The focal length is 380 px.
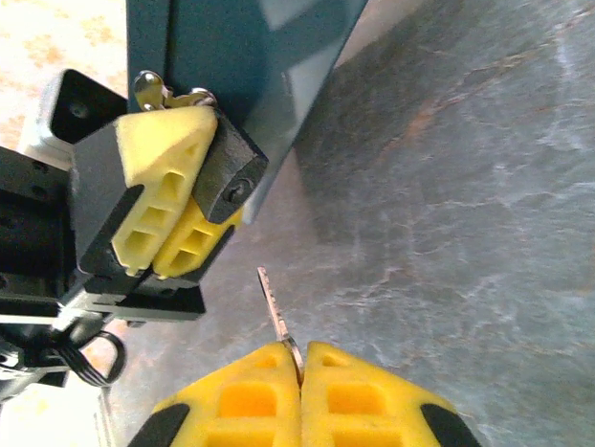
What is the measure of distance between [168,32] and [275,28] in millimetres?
40

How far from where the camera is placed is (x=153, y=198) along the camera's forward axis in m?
0.133

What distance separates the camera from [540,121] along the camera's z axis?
129mm

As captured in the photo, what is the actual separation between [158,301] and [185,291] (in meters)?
0.018

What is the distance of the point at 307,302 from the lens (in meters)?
0.218

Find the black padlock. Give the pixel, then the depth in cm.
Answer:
(230, 177), 12.9 cm

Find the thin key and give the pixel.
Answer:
[273,303]

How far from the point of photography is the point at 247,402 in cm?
7.3

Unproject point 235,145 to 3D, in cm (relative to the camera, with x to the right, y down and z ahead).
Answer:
(-2.2, -2.8, 13.3)

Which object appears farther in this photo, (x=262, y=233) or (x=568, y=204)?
(x=262, y=233)

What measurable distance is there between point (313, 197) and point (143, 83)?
0.122 meters

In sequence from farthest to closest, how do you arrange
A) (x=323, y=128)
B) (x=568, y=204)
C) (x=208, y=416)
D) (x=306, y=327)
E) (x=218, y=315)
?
(x=218, y=315)
(x=323, y=128)
(x=306, y=327)
(x=568, y=204)
(x=208, y=416)

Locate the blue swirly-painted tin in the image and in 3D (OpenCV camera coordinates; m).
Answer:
(242,53), at (-0.020, -0.063, 0.138)

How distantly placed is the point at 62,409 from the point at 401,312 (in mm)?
706

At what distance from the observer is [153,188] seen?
131 mm

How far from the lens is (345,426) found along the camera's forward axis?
5.9cm

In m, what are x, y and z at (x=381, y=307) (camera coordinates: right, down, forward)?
(0.038, 0.039, 0.171)

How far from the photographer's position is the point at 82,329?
16.6 centimetres

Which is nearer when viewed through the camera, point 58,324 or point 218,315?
point 58,324

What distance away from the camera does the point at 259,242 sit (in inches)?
11.22
